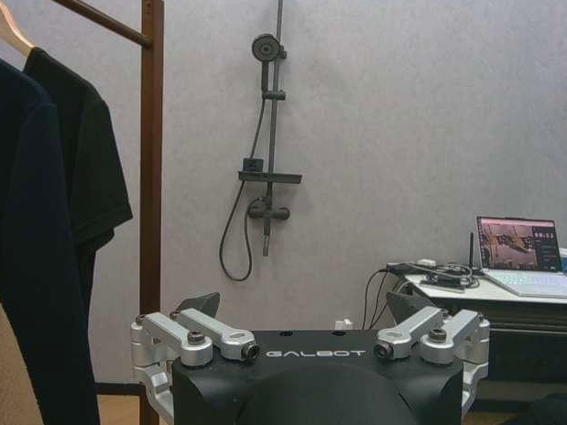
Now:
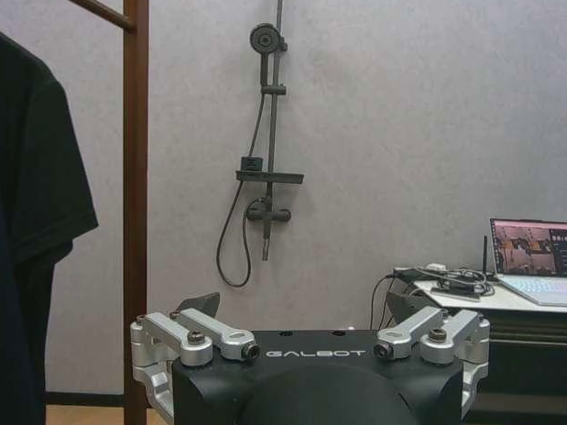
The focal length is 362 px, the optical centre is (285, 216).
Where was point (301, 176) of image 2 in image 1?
[300, 176]
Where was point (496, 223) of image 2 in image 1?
[482, 221]
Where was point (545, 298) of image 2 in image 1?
[526, 289]
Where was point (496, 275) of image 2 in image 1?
[482, 269]
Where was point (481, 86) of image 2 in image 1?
[469, 92]
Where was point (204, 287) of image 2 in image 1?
[208, 281]
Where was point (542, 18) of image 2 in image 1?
[526, 29]
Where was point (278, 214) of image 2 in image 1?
[278, 213]
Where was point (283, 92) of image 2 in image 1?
[282, 98]
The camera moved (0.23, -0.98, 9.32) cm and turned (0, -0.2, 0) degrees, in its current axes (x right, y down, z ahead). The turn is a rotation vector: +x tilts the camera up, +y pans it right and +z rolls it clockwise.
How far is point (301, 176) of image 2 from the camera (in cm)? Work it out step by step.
Match in image 1: (300, 176)
Lens distortion: small
With the camera's turn undone = (300, 176) rotated by (0, 0.2, 0) degrees = (301, 176)
Disparity in x = 301 - 301 = 0 px, too small to triangulate
Estimated depth ~ 148.3 cm
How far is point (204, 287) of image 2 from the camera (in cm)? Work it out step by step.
Match in image 1: (208, 281)
Lens distortion: small
With the camera's turn undone = (208, 281) rotated by (0, 0.2, 0) degrees = (209, 281)
Disparity in y = 281 - 287 = -6 px, too small to triangulate
Estimated depth ~ 160.9 cm
